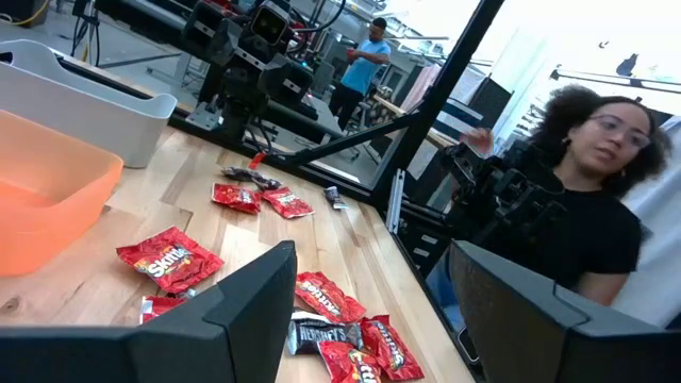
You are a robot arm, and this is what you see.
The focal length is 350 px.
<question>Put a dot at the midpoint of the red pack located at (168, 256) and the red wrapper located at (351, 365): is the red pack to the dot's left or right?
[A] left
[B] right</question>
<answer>A</answer>
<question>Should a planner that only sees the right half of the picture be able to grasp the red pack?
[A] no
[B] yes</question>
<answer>A</answer>
